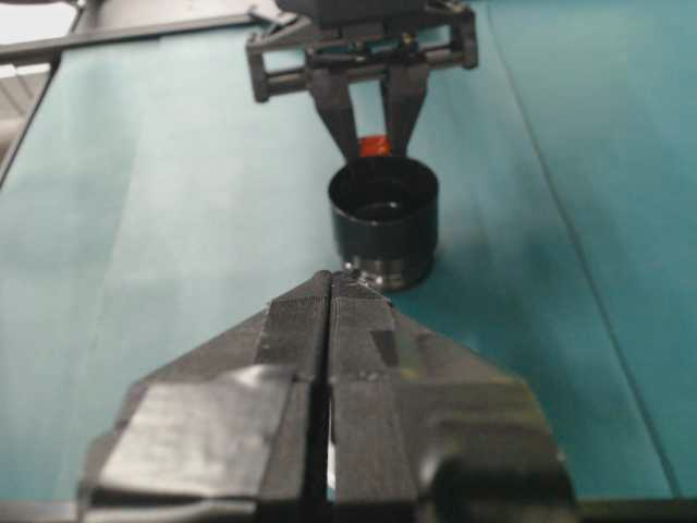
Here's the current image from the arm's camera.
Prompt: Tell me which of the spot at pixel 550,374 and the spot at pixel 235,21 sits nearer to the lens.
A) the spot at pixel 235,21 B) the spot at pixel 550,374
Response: B

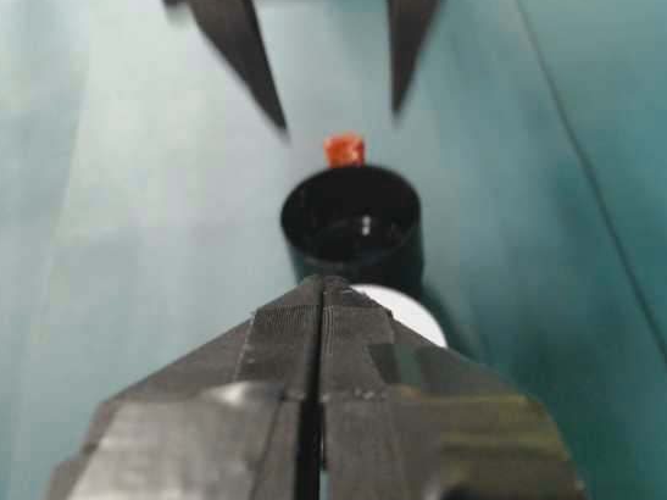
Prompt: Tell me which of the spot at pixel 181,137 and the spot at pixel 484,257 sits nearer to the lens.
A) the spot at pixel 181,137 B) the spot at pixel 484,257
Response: B

